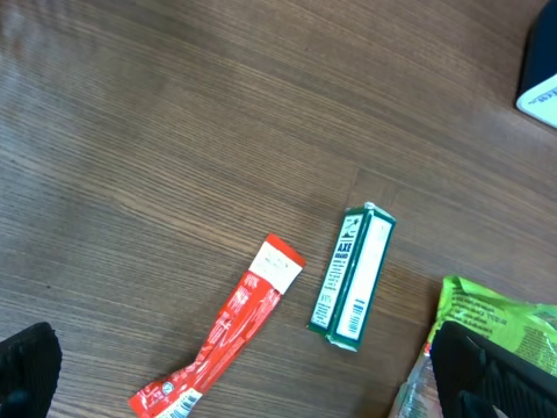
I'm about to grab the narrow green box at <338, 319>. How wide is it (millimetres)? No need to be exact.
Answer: 35 mm
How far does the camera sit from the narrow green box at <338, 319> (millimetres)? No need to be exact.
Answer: 252 mm
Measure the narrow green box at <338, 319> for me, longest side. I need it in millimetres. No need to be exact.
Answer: 98 mm
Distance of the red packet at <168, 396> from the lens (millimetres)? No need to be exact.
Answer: 238 mm
